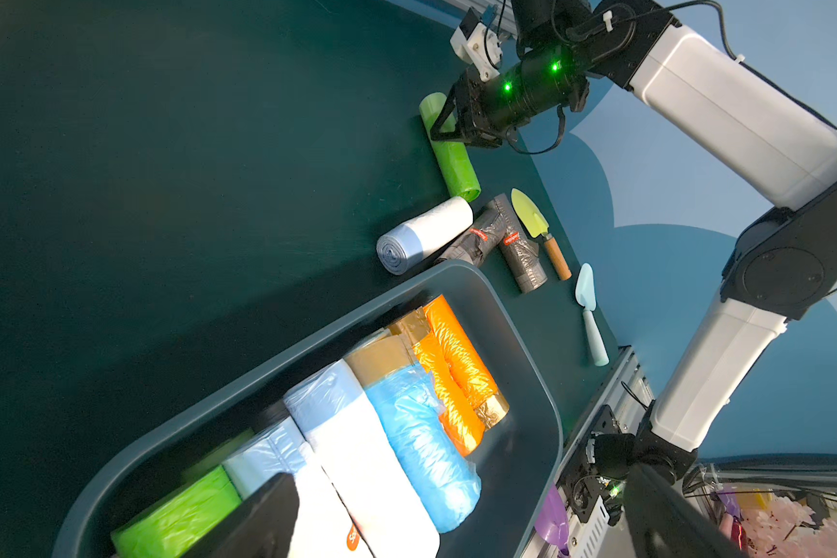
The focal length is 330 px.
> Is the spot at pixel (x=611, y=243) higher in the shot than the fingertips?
yes
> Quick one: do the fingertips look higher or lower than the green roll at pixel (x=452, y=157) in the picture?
lower
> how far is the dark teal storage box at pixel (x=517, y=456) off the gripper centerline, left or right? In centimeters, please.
7.0 centimeters right
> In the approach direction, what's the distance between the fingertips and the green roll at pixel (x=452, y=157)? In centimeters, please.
43.6 centimeters
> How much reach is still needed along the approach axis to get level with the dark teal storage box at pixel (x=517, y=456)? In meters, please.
0.199 meters
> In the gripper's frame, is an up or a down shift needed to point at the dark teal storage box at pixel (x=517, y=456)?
down
